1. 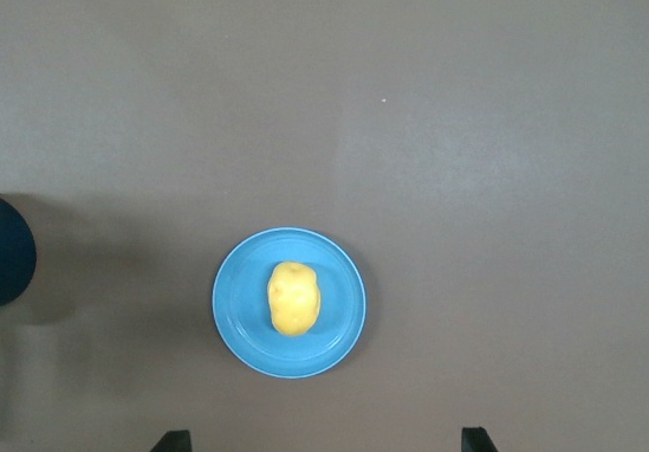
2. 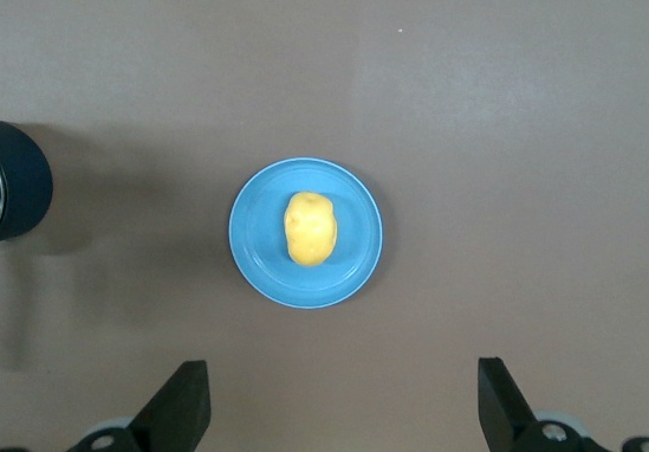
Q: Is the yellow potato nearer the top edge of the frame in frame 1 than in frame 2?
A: no
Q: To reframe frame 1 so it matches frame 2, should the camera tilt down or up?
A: down
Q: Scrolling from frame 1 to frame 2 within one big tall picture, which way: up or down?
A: down
